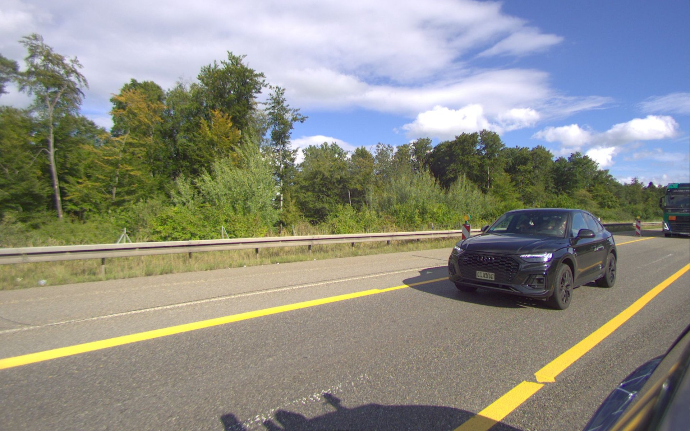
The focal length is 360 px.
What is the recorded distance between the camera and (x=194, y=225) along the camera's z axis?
708 inches

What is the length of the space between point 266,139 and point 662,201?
67.9m

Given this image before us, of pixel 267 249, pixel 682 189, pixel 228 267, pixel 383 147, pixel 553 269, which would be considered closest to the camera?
pixel 553 269

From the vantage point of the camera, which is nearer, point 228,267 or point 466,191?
point 228,267

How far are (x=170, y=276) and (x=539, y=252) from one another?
7498mm

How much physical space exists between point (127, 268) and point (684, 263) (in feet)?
53.2

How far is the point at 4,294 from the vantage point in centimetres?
631

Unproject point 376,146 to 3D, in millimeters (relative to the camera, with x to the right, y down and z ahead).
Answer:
(7238, -12571, 71467)

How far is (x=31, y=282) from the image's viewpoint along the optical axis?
295 inches

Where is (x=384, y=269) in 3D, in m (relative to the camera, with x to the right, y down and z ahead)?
(1.16, 1.47, 9.34)

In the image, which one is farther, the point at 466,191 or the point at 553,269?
the point at 466,191

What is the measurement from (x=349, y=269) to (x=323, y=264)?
3.80 feet

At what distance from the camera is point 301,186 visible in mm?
53464

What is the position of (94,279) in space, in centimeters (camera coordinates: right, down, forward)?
(-539, 144, 782)

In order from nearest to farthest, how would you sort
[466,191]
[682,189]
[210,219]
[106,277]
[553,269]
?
[553,269]
[106,277]
[210,219]
[682,189]
[466,191]

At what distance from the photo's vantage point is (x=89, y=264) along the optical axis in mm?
9767

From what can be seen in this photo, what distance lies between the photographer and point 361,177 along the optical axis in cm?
5965

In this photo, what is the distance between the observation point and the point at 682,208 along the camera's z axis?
24751mm

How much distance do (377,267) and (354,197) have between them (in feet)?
175

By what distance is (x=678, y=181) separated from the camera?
25.9 metres

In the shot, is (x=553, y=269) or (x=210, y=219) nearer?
(x=553, y=269)

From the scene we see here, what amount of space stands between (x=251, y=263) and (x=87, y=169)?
148 feet

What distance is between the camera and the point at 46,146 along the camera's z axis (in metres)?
41.2
